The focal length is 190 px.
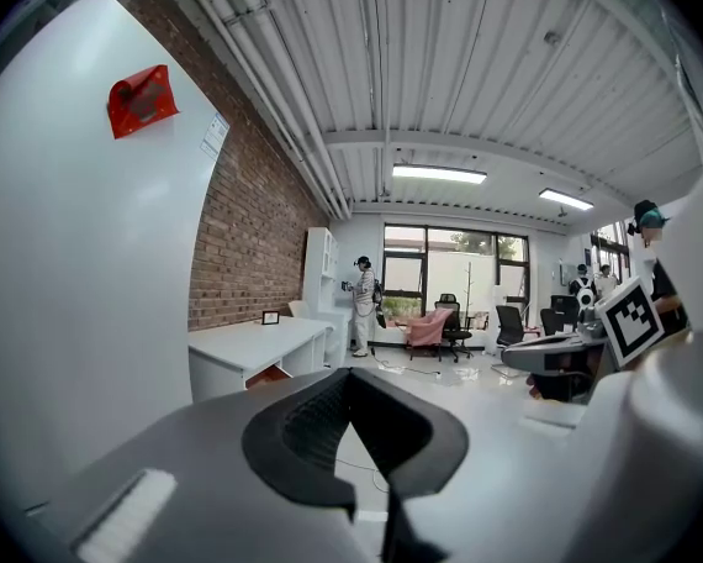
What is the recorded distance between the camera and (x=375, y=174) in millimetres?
2712

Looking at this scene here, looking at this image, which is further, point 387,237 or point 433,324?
point 387,237

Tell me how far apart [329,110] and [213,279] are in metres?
1.960

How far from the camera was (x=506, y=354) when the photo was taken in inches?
7.38

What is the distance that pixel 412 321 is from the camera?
10.993ft

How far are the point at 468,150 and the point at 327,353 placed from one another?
2736 mm

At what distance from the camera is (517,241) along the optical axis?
3.688m

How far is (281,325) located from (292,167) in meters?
1.788

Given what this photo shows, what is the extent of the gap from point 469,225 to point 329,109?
11.760 ft

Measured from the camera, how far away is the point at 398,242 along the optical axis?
386.9cm

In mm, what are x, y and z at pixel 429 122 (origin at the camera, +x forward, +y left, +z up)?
(1570, -855, 1722)

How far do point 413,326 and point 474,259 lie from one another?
223.8 cm

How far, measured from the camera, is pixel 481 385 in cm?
187.2

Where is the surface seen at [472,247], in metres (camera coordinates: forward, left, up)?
(3.725, -2.728, 0.759)

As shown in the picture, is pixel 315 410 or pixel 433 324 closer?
pixel 315 410

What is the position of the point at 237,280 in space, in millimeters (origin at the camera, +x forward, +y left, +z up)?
(1295, 872, 4)

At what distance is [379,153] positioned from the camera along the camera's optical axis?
217.7 centimetres

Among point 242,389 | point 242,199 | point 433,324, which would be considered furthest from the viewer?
point 433,324

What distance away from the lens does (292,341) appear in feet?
3.482

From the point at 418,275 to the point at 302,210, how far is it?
2679 millimetres

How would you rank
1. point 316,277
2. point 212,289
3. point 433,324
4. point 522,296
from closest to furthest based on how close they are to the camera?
point 212,289 < point 316,277 < point 433,324 < point 522,296

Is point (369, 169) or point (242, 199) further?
point (369, 169)

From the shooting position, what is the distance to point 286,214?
6.396ft
